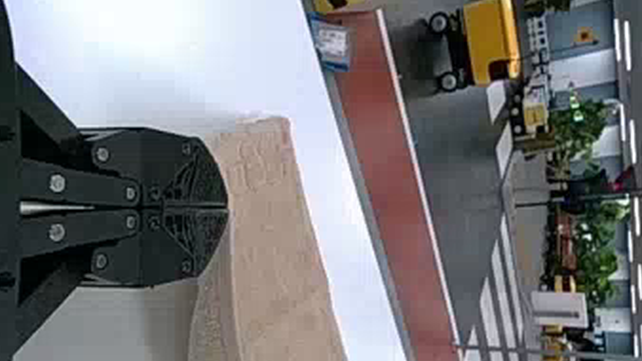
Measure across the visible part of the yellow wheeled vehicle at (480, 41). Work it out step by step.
Real span ≈ 61.4 cm
Opposite edges: (449, 47), (516, 36)
Span in pixels = √((516 − 449)² + (47 − 36)²) = 68 px
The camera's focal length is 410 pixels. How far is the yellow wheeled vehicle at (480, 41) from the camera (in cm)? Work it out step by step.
Depth = focal length × real span ÷ span in pixels = 410 × 61.4 ÷ 68 = 370.2 cm
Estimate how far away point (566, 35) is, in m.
13.280
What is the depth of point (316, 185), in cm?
54.5
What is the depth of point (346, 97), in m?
2.332
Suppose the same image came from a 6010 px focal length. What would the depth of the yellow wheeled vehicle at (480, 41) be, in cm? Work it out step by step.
Depth = focal length × real span ÷ span in pixels = 6010 × 61.4 ÷ 68 = 5426.7 cm
